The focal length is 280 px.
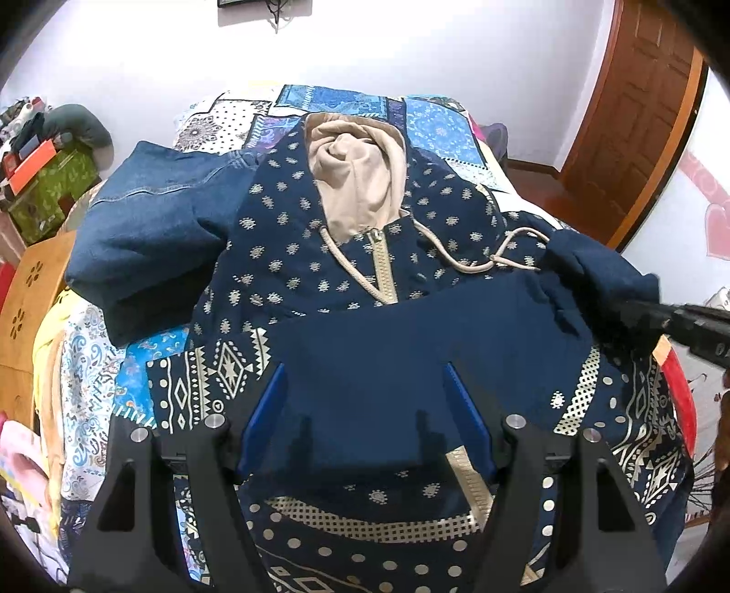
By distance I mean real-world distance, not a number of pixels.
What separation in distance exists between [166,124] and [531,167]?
2.369 meters

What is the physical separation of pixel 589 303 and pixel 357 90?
1.382 meters

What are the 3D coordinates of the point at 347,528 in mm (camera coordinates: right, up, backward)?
(-11, -140, -124)

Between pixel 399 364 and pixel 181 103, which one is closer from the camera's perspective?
pixel 399 364

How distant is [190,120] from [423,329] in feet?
1.875

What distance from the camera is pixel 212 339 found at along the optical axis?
0.219 metres

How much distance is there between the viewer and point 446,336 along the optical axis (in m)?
0.210

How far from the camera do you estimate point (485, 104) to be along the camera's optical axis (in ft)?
4.118

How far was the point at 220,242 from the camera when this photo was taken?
206 mm

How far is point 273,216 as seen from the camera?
0.218 metres

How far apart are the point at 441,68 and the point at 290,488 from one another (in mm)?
1632

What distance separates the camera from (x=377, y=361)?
0.207 meters

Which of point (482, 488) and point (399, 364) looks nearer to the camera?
point (482, 488)

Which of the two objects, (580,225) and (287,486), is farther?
(580,225)

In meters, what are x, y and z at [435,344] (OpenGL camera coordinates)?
(0.053, -0.038, -0.207)

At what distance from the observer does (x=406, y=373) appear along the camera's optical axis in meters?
0.196

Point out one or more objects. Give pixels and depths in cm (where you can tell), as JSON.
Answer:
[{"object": "cluttered green box", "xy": [49, 187]}, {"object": "beige-lined hood", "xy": [351, 182], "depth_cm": 27.1}, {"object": "navy hoodie", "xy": [346, 255], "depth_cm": 25.6}, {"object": "folded denim garment", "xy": [154, 237], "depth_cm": 17.6}, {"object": "wooden door", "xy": [639, 127]}]

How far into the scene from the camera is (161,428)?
0.189m
